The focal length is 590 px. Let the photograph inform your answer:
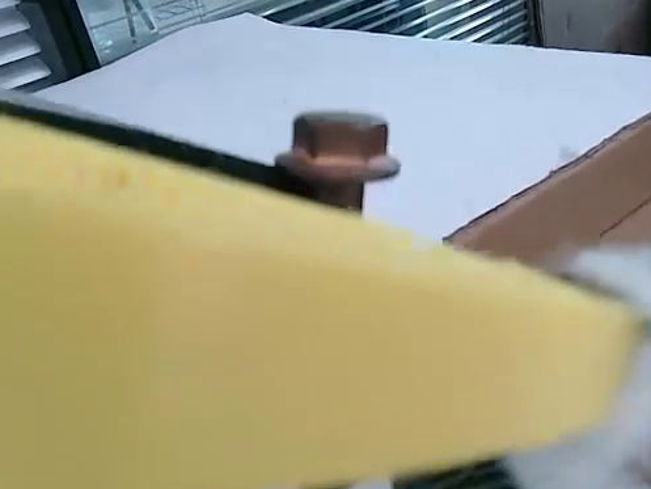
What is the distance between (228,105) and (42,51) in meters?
0.306

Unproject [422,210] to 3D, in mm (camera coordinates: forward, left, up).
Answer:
(281, -46, 16)

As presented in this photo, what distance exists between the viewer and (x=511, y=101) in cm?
37.1

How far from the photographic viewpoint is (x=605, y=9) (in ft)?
4.074

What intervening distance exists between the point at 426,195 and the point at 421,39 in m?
0.256

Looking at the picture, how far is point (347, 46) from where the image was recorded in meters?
0.513

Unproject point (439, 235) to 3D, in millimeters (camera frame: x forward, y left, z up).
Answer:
(260, -50, 4)

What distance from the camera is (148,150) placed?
0.090 m

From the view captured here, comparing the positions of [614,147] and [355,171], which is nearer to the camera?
[355,171]

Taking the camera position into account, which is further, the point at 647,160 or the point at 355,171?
the point at 647,160

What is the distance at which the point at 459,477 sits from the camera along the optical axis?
8.6 centimetres

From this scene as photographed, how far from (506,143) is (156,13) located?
550 mm

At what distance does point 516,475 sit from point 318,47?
481 mm

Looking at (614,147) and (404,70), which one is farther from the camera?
(404,70)

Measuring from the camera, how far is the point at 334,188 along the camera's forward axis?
9.6 centimetres

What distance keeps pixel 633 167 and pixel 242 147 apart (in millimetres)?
221

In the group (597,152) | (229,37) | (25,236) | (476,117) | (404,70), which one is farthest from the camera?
(229,37)

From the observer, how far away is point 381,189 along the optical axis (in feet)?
0.991

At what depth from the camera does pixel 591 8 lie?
120.8 cm

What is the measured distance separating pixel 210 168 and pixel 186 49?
526 mm

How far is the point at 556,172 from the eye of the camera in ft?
0.697

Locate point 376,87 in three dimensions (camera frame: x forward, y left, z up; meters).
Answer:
(0.424, -0.036, 0.111)

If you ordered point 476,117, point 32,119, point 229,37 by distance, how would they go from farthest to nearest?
1. point 229,37
2. point 476,117
3. point 32,119
